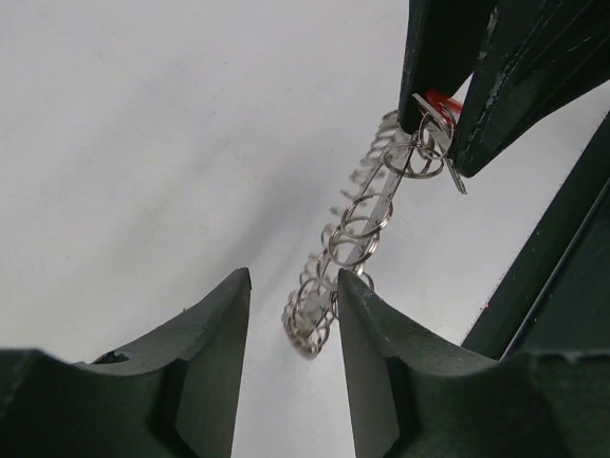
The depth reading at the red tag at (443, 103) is 14.6 centimeters.
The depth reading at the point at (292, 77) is 41.3 centimeters.
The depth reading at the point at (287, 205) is 36.9 centimeters.
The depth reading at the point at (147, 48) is 42.1 centimeters.
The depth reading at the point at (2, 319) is 33.4 centimeters.
